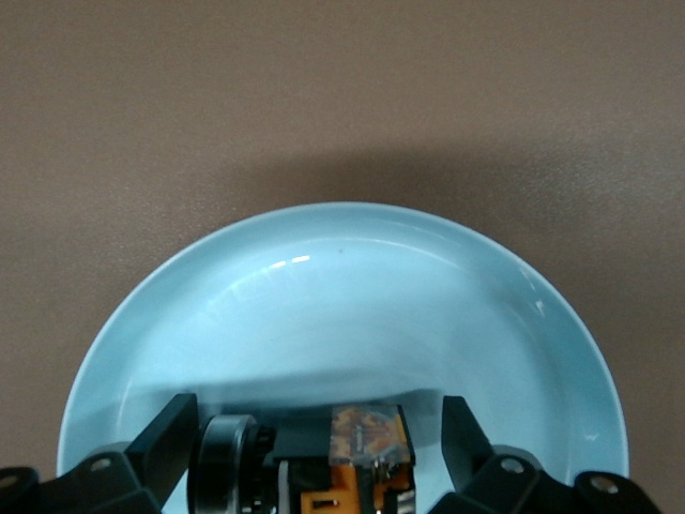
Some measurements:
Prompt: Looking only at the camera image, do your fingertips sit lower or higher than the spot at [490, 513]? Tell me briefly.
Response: The fingertips are higher in the camera image.

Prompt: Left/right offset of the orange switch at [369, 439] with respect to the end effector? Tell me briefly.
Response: Probably 18 mm right.

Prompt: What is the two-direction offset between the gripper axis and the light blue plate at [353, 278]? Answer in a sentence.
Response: It needs 13 mm right and 58 mm up.

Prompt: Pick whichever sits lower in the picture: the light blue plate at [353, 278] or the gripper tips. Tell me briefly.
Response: The gripper tips are lower in the picture.

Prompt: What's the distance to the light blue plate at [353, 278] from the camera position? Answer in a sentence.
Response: It's about 141 mm away.

